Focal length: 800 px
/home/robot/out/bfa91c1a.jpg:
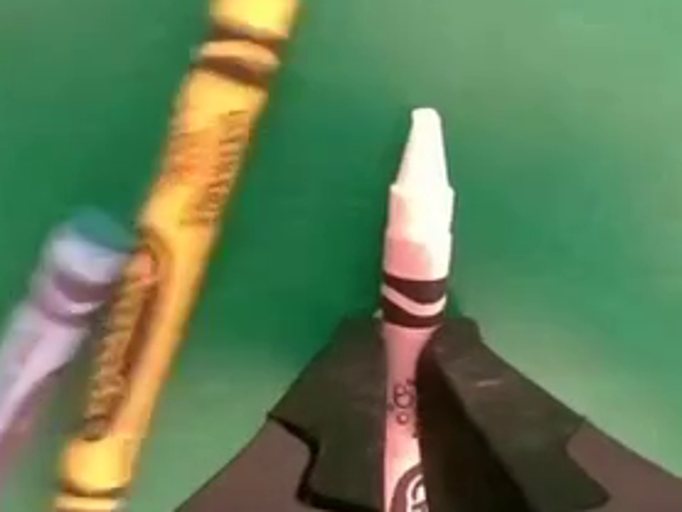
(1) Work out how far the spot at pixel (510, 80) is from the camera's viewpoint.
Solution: From the lens, the spot at pixel (510, 80) is about 10.2 centimetres away.
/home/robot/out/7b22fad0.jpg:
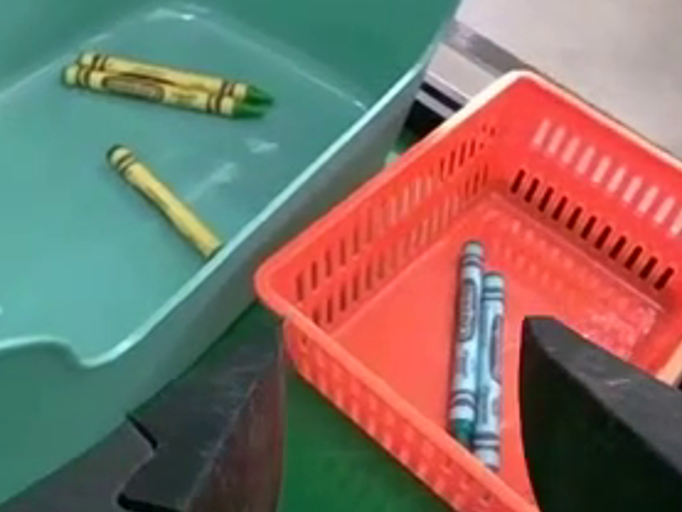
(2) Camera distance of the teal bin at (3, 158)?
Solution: Relative to the camera, the teal bin at (3, 158) sits at a depth of 33.1 centimetres.
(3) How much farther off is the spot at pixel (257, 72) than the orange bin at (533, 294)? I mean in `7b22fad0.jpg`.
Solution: How much farther the spot at pixel (257, 72) is than the orange bin at (533, 294) from the camera: 6.1 centimetres.
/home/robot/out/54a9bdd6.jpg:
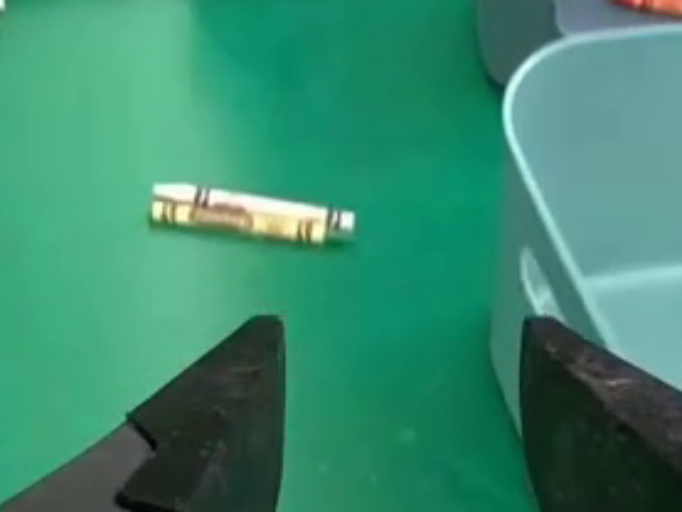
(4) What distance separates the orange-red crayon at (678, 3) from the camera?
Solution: The camera sees the orange-red crayon at (678, 3) at a depth of 47.5 centimetres.
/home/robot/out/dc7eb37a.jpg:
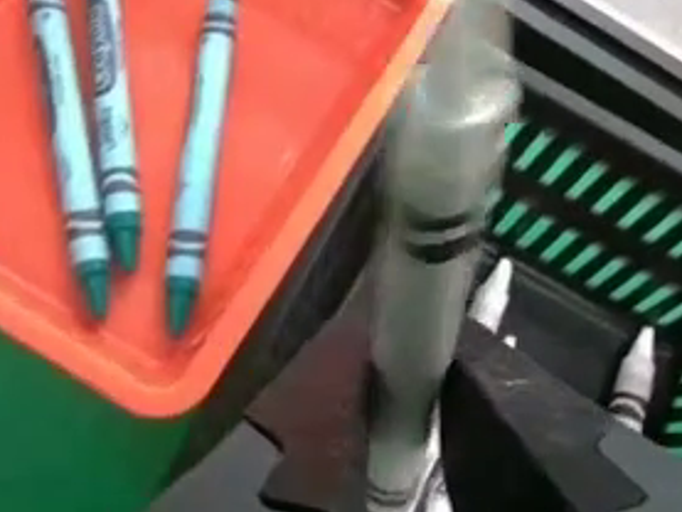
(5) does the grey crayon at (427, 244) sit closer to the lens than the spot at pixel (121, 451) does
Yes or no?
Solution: Yes.
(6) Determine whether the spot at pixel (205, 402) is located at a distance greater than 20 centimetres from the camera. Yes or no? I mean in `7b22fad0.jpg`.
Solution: No.
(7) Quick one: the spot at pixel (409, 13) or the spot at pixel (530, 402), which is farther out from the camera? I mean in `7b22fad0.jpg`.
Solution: Of the spot at pixel (530, 402) and the spot at pixel (409, 13), the more distant from the viewpoint is the spot at pixel (409, 13).
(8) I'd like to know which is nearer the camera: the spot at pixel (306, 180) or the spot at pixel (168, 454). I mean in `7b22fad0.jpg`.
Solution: Between the spot at pixel (306, 180) and the spot at pixel (168, 454), the lens is nearest to the spot at pixel (168, 454).
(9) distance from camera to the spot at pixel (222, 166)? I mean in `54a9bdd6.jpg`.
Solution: Along the camera's viewing axis, the spot at pixel (222, 166) is 38.6 centimetres out.
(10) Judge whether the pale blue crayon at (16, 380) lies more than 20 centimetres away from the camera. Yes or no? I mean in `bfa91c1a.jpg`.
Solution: No.
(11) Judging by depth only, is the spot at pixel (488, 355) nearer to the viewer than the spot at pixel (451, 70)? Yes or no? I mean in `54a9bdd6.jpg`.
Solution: Yes.
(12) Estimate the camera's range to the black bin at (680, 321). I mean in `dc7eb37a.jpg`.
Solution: Relative to the camera, the black bin at (680, 321) sits at a depth of 20.0 centimetres.
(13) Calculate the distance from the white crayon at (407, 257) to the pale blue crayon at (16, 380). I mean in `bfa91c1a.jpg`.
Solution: Measured in 3D, the distance from the white crayon at (407, 257) to the pale blue crayon at (16, 380) is 5.0 centimetres.
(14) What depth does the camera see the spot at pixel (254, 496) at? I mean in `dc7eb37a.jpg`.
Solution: Looking through the camera, the spot at pixel (254, 496) is about 6.2 centimetres away.
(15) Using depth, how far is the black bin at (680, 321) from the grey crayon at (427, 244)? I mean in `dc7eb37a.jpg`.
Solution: Going straight from the black bin at (680, 321) to the grey crayon at (427, 244) covers 14.7 centimetres.
